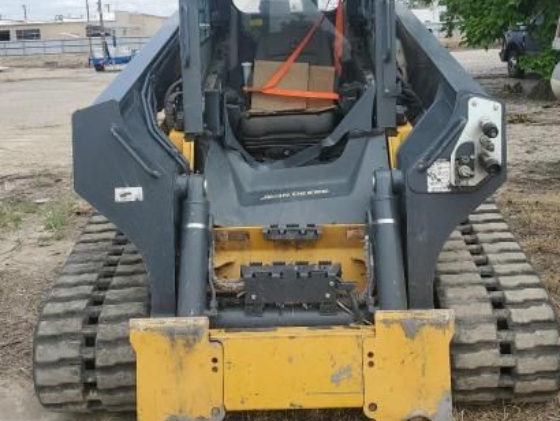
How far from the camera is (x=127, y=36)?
6289 cm

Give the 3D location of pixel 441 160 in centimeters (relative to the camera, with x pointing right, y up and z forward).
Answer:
(70, 22, 354)

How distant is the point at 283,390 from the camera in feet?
11.0

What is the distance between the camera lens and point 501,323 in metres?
3.73

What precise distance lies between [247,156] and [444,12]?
14797 mm

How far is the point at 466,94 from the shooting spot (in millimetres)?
3599

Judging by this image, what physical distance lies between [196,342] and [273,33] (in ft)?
8.75

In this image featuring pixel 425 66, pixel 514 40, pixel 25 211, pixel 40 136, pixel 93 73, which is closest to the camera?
pixel 425 66

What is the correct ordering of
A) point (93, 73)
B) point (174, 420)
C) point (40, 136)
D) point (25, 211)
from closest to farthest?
1. point (174, 420)
2. point (25, 211)
3. point (40, 136)
4. point (93, 73)

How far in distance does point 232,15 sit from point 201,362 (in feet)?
9.43

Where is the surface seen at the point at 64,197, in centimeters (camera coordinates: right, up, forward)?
(-229, 14, 874)

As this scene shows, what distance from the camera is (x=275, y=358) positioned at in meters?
3.33

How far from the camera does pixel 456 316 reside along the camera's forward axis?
12.0ft

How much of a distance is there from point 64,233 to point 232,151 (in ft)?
10.1

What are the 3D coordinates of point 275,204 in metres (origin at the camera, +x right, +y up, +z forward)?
(-0.02, 0.03, 4.22)

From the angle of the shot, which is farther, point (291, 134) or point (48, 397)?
point (291, 134)

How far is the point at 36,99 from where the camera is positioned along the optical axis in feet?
74.2

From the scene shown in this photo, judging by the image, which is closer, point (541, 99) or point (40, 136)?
point (40, 136)

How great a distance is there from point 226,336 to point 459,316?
3.47ft

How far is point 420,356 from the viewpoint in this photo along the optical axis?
330cm

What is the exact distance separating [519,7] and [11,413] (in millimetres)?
14366

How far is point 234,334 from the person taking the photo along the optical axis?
336cm

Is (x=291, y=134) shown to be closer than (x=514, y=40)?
Yes
